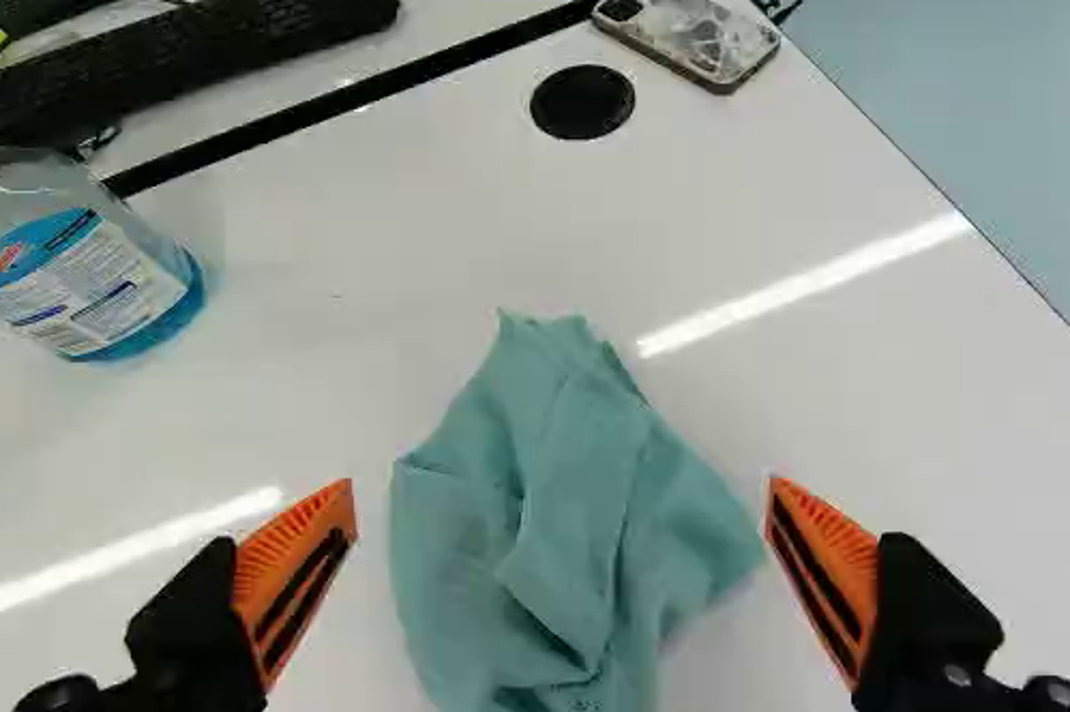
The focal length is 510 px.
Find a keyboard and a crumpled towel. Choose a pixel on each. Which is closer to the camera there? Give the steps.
Keyboard: pixel (191, 48), depth ≈ 47.2 cm
Crumpled towel: pixel (556, 560), depth ≈ 23.8 cm
Depths: 23.8 < 47.2
Answer: crumpled towel
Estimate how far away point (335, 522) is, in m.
0.16
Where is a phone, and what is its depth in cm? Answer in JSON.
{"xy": [689, 35], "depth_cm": 44.5}
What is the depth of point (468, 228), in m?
0.40
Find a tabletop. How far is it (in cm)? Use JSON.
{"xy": [363, 700], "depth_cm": 26.4}
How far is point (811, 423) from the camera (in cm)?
30.8
